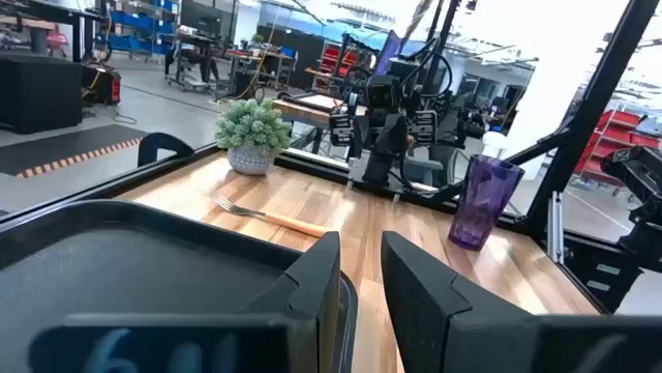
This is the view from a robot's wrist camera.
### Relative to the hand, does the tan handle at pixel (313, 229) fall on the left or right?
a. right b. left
b

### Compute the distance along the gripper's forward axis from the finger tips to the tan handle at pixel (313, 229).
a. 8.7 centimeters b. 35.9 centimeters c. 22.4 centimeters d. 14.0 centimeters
b

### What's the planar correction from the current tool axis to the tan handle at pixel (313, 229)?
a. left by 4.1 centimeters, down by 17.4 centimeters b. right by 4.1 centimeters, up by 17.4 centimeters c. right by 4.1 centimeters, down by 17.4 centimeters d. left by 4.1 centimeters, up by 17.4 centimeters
a

